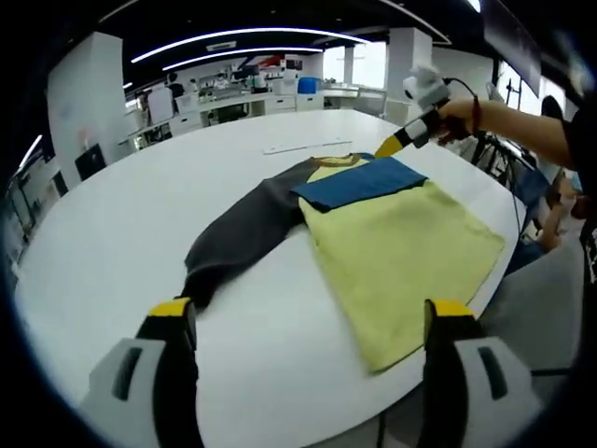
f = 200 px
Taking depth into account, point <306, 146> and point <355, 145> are 16.1 centimetres apart.
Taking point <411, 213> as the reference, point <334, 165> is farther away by 13.0 centimetres.
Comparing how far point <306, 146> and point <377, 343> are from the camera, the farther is point <306, 146>.
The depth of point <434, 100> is 22.2 centimetres.
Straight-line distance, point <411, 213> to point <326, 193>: 16.1 centimetres.
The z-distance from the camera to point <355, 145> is 58.7 centimetres.
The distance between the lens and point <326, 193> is 35.0 centimetres.
